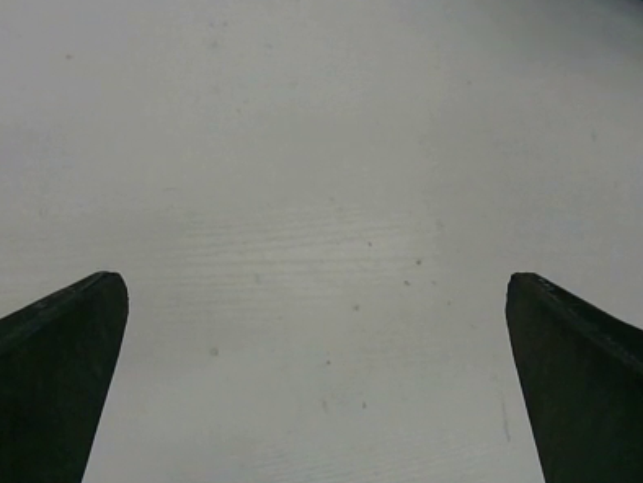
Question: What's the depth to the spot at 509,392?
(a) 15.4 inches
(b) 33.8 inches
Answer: (a)

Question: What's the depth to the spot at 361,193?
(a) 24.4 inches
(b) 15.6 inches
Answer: (b)

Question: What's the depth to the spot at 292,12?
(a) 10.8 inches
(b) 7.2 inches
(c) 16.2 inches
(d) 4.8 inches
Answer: (c)

